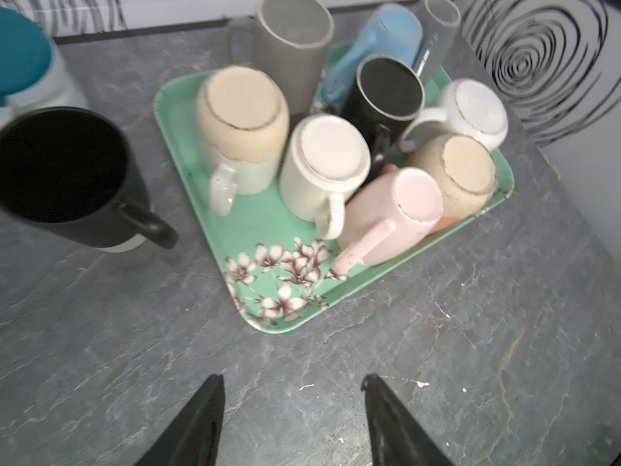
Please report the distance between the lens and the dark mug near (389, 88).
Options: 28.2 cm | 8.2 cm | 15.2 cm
28.2 cm

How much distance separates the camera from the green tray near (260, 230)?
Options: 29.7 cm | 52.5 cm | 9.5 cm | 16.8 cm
29.7 cm

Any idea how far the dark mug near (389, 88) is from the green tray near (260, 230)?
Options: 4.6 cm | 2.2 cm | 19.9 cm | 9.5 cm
19.9 cm

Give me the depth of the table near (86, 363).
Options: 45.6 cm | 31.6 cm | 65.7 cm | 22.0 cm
22.0 cm

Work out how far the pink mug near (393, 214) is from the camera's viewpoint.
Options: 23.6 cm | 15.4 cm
23.6 cm

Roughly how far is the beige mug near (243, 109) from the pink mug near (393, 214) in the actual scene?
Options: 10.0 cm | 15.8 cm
15.8 cm

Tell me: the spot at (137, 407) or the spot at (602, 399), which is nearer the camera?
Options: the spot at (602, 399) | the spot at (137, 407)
the spot at (137, 407)

